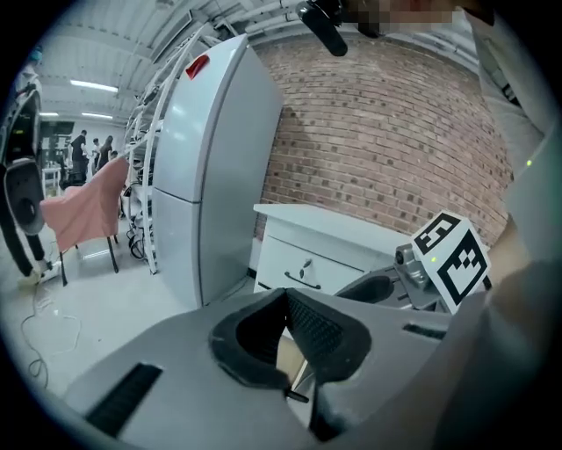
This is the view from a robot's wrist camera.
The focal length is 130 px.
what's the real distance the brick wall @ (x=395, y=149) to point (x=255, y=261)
132.0cm
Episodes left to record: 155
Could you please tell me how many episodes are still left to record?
155 episodes
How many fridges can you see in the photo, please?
One
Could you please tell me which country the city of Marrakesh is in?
Morocco
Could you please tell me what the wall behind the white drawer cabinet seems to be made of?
Brick
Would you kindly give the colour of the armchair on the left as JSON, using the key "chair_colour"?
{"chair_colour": "pink"}
